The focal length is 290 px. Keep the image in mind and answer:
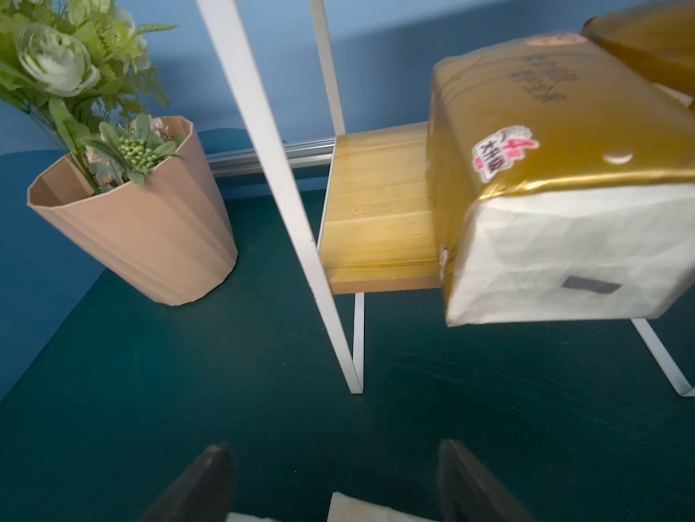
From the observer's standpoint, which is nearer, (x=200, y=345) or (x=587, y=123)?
(x=587, y=123)

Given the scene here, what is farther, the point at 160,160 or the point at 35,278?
the point at 35,278

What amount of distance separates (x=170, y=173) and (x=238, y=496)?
0.303 meters

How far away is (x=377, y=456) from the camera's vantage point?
0.248 m

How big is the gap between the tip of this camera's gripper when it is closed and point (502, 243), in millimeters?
89

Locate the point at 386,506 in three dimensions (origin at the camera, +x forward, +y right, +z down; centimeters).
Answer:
(22.6, 3.1, 18.4)

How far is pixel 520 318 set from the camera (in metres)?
0.136

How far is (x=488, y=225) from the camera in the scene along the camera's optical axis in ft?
0.357

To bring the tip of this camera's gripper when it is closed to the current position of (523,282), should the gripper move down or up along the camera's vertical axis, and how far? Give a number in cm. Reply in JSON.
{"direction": "up", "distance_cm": 4.6}

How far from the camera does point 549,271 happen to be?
119 mm

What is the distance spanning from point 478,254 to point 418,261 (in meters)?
0.068

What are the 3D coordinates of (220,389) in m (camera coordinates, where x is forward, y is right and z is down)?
(0.308, -0.140, 0.133)

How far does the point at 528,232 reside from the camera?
0.358 ft

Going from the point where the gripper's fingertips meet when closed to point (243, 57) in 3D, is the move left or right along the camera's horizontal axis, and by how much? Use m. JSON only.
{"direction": "left", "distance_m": 0.032}

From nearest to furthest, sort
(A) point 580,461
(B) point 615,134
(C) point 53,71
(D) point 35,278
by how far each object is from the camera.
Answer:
(B) point 615,134 < (A) point 580,461 < (C) point 53,71 < (D) point 35,278

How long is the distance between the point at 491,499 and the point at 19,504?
446mm

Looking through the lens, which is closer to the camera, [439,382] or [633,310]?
[633,310]

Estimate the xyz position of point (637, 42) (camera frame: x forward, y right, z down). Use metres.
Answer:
(0.166, 0.152, -0.107)

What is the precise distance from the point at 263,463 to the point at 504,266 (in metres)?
0.260

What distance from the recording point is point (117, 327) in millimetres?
391

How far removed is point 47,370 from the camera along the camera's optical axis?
363 mm

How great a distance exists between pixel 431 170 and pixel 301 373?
0.226 metres

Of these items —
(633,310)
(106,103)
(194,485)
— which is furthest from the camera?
(106,103)

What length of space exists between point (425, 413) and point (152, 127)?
412 mm

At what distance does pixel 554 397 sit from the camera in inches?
10.19

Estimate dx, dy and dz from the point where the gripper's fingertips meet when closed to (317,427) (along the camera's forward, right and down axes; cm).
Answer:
(17.7, -2.5, 9.4)

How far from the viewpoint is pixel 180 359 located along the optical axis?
1.115ft
